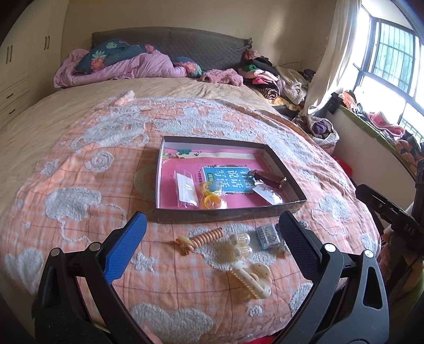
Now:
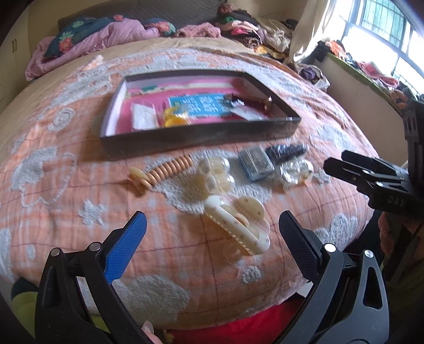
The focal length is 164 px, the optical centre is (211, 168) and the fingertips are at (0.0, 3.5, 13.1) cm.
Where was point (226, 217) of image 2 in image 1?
[246, 275]
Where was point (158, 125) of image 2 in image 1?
[197, 199]
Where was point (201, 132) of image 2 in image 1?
[232, 213]
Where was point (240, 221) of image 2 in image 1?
[253, 277]
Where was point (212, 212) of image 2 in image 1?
[236, 272]
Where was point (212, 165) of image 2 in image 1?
[239, 240]
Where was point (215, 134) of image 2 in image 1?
[241, 214]
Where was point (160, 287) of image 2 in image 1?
[195, 316]
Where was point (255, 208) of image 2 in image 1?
[264, 271]
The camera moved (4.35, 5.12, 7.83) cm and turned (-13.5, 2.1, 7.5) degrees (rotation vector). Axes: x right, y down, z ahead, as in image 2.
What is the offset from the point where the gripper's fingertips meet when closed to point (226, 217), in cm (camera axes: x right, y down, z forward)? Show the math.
Same point in image 1: (246, 275)
Lens distortion: too large to triangulate
Estimated depth ≈ 14.4 cm
Right of the camera = (x - centre x) · depth / focal length = (226 - 211) · 14.4 / 164 = 1.3 cm
Down from the camera = (y - centre y) · depth / focal length = (217 - 168) · 14.4 / 164 = 4.3 cm
From the fingertips = (right, down, depth) - fingertips = (1.3, 4.3, 14.4) - (0.0, 3.5, 13.1) = (1.3, 0.8, 1.3) cm
Between the fingers? maybe
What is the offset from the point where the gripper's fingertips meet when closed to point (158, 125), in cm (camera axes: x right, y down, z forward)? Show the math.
Same point in image 1: (197, 199)
Lens distortion: too large to triangulate
Estimated depth ≈ 22.7 cm
Right of the camera ≈ -7.8 cm
Down from the camera ≈ -6.4 cm
From the fingertips = (right, down, depth) - fingertips = (-7.8, -6.4, 22.7) - (0.0, 3.5, 13.1) = (-7.8, -9.9, 9.6) cm
Between the fingers? no
